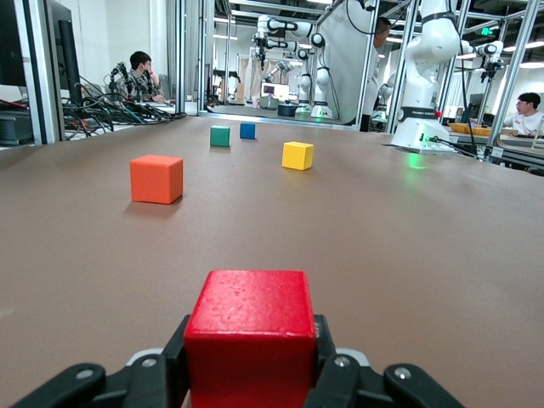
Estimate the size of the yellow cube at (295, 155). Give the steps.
Real size ≈ 6.0 cm
Edge pixels: (283, 154), (312, 157)
Size in the image = √((312 - 283)² + (157 - 154)²) = 29 px
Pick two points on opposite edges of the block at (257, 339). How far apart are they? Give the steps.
Real size ≈ 4.8 cm
Edge pixels: (184, 339), (315, 339)
Size in the image = 315 - 184 = 131 px
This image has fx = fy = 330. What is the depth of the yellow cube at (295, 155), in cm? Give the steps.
Depth = focal length × real size / size in the image = 330 × 6.0 / 29 = 68.3 cm
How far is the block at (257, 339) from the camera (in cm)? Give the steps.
Depth = focal length × real size / size in the image = 330 × 4.8 / 131 = 12.1 cm
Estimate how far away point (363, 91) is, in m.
2.348
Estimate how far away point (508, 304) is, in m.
0.250
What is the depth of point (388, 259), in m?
0.308
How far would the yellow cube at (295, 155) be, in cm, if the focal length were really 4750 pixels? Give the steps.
Depth = focal length × real size / size in the image = 4750 × 6.0 / 29 = 982.8 cm
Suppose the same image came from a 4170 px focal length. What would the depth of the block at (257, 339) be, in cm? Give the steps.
Depth = focal length × real size / size in the image = 4170 × 4.8 / 131 = 152.8 cm
